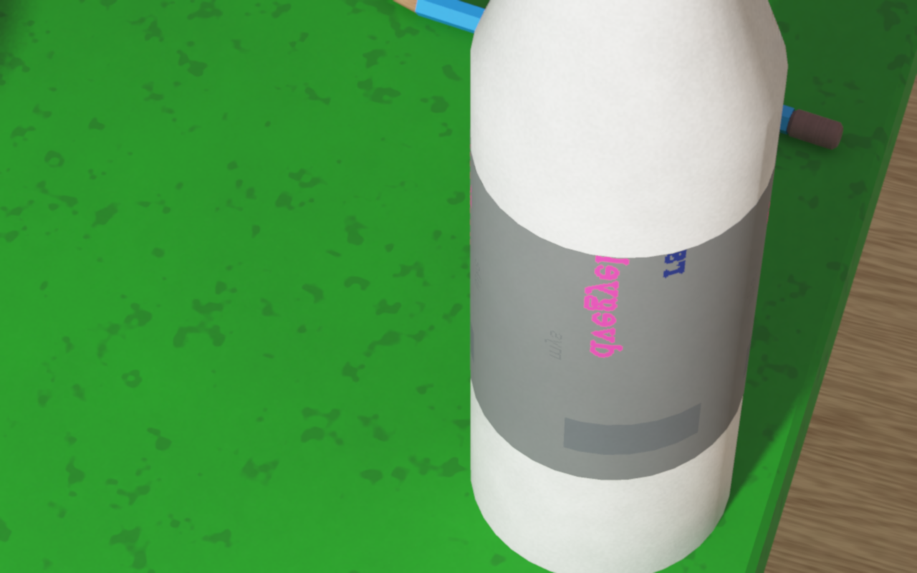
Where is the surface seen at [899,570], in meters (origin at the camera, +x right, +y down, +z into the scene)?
(0.221, 0.142, 1.330)

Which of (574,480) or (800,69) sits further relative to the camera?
(800,69)

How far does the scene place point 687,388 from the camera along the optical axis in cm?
54.2

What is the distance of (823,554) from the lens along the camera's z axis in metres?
1.34

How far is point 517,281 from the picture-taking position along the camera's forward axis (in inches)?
20.53

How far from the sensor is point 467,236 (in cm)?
65.5

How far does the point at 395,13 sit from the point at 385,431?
13.4 cm

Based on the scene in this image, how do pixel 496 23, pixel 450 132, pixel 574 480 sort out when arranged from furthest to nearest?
pixel 450 132 > pixel 574 480 > pixel 496 23

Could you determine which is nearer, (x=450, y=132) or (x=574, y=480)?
(x=574, y=480)

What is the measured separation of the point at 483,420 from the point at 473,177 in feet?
0.24

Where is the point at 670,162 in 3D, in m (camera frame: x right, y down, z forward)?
(0.039, -0.022, 0.484)

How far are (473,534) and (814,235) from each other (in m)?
0.12

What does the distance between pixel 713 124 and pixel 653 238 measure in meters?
0.03

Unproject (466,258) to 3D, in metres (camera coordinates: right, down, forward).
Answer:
(0.002, -0.007, 0.650)

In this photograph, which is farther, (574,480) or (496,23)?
(574,480)

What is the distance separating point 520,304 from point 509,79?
0.187 feet

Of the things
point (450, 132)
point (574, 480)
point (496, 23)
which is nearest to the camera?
point (496, 23)

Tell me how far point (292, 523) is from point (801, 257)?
144mm

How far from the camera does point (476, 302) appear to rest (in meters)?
0.55

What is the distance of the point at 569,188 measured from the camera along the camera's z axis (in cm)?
49.0

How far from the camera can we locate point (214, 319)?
25.15 inches

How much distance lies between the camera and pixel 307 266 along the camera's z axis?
649 millimetres

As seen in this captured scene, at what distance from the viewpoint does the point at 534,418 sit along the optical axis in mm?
553
